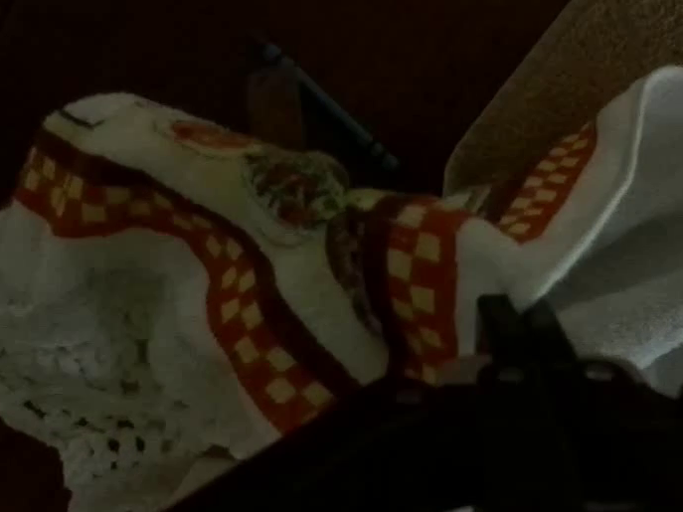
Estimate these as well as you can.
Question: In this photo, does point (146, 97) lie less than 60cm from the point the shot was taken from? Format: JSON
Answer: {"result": true}

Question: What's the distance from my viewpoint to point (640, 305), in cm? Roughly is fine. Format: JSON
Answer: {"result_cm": 26}

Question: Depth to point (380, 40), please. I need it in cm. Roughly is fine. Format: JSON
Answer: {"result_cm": 31}

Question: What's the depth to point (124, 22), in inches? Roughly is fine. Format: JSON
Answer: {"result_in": 12}

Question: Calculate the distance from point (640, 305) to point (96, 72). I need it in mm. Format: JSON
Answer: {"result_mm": 240}

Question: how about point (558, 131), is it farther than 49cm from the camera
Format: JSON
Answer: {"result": false}

